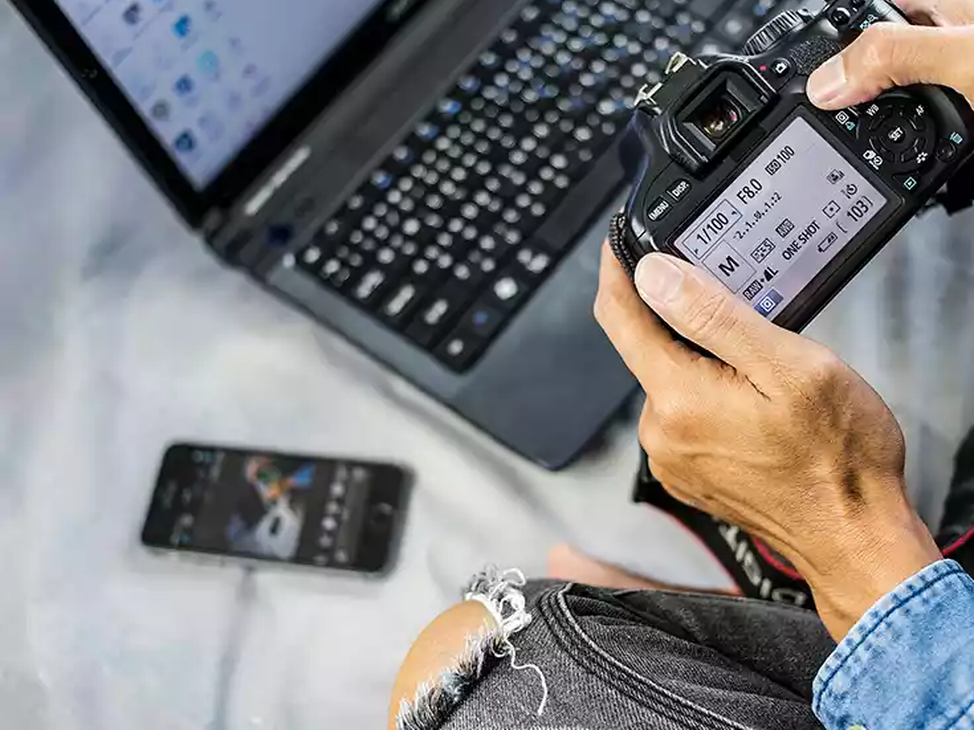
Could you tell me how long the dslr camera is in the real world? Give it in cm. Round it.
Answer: 13
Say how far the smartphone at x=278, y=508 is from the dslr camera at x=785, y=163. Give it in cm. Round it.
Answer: 27
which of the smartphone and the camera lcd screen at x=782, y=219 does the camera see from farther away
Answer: smartphone
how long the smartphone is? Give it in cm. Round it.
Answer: 11
